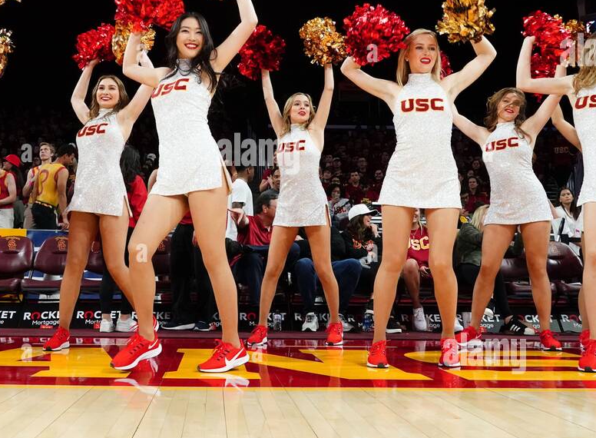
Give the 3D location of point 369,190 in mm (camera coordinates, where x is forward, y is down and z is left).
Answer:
(14532, -621, -1503)

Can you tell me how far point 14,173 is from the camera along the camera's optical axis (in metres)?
9.53

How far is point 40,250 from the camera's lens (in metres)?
7.08

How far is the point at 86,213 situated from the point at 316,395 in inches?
90.0

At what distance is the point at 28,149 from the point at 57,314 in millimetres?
8141

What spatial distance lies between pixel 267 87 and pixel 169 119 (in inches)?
66.9

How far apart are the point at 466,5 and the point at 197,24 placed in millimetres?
1723

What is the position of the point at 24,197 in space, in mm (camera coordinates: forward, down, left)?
(10016, -318, 4148)

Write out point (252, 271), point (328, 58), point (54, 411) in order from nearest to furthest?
point (54, 411), point (328, 58), point (252, 271)

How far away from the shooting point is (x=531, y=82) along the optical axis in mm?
4498

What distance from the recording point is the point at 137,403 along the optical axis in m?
2.79

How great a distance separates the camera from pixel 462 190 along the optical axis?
13716 mm

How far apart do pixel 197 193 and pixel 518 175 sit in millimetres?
2489

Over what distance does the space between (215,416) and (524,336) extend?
15.2 feet

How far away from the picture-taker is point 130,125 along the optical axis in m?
4.92

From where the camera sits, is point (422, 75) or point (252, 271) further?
point (252, 271)

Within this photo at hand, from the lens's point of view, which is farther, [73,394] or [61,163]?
[61,163]

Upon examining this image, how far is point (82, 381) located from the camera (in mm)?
3388

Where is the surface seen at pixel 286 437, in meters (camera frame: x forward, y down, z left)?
(2.19, 0.70, 0.04)

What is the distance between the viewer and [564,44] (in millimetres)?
4794

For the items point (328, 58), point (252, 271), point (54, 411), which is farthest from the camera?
point (252, 271)

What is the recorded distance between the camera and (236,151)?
46.7ft

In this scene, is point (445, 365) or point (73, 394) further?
point (445, 365)
